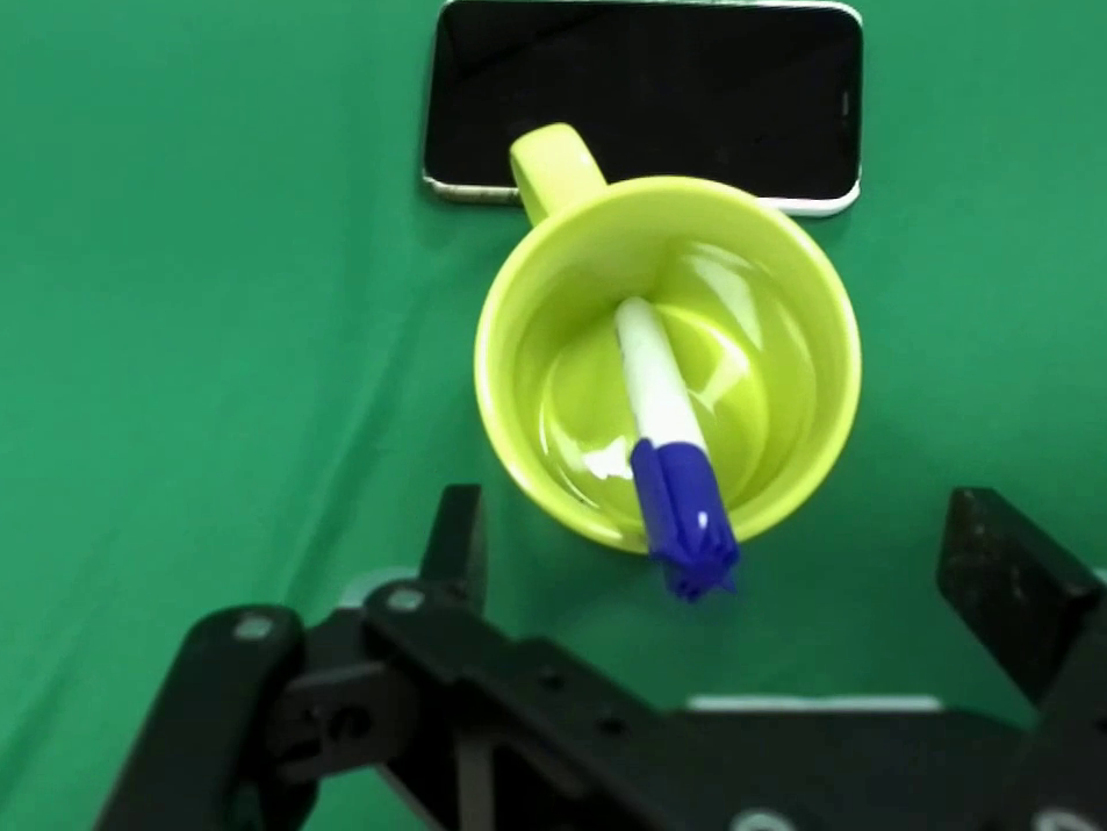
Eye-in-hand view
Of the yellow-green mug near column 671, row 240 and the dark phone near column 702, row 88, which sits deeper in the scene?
The dark phone, it's more distant.
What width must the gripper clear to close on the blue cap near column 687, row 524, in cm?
I'd estimate 1.6 centimeters.
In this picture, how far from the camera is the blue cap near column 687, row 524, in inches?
Looks like 6.4 inches.
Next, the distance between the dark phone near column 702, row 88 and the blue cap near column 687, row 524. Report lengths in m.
approx 0.185 meters
